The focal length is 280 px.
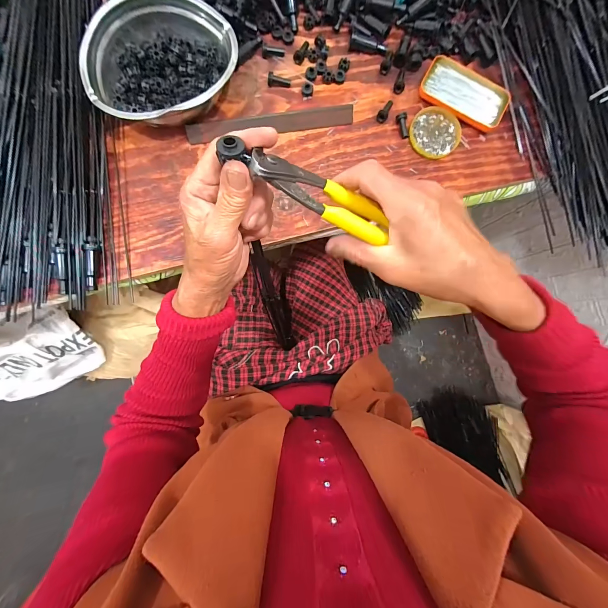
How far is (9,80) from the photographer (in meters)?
0.392

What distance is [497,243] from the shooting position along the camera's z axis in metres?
1.008

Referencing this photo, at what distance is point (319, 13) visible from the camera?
482 millimetres

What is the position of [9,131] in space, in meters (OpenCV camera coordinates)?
(-0.406, -0.238, 0.389)

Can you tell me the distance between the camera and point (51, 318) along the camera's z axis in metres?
0.696

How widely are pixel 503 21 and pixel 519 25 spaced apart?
29 mm

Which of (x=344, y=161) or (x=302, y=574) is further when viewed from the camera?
(x=344, y=161)

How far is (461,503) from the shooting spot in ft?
0.587

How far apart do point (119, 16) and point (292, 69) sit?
0.831 ft

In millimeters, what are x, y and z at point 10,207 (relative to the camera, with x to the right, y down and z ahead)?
(-405, -133, 390)

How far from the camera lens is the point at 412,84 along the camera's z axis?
48.6 centimetres

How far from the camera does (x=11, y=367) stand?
709 mm

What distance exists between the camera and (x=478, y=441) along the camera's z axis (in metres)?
1.044

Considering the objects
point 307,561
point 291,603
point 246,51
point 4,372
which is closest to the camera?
point 291,603

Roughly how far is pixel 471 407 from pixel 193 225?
121.4cm

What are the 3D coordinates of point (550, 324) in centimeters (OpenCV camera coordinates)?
(18.8, 1.6, 21.6)

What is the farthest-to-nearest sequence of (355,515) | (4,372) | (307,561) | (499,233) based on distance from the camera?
(499,233)
(4,372)
(355,515)
(307,561)

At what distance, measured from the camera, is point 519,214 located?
35.57 inches

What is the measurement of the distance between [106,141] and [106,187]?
0.073 m

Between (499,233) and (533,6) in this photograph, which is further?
(499,233)

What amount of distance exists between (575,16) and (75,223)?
845 millimetres

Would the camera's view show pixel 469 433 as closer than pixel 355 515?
No

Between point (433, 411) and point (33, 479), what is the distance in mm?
1688
